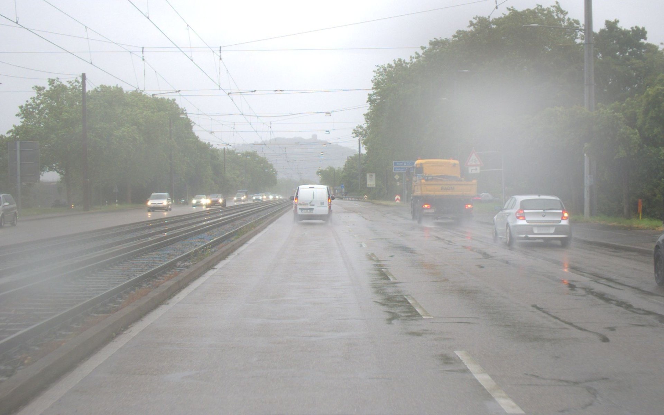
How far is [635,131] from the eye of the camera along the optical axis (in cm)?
4216

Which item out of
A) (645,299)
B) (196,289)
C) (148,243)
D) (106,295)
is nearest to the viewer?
(645,299)

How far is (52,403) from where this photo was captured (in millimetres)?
8568

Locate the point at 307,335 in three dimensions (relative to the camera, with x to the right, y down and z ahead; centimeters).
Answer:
(-24, 139, 1258)

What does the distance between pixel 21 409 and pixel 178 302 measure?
7.99m

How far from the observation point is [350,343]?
38.4ft

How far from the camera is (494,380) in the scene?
967 cm

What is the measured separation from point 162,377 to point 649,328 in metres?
6.10

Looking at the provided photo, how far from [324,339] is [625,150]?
108 feet

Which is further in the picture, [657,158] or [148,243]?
[657,158]

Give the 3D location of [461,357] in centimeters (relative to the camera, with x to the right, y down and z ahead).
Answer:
(121, 140, 1089)

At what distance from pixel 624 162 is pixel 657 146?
7.67 ft

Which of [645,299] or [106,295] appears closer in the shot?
[645,299]

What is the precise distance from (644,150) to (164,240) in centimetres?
1724

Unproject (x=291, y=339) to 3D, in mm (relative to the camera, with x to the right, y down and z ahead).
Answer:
(-402, 1403, 12281)

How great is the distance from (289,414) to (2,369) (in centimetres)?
376

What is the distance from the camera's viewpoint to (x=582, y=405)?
846 centimetres

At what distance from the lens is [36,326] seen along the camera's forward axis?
14.7 metres

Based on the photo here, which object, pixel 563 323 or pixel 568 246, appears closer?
pixel 563 323

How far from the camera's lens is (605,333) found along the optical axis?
1286 cm

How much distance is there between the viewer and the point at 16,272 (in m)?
23.4

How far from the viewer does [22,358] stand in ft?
38.1

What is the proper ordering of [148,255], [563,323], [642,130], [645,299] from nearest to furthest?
[563,323]
[645,299]
[148,255]
[642,130]
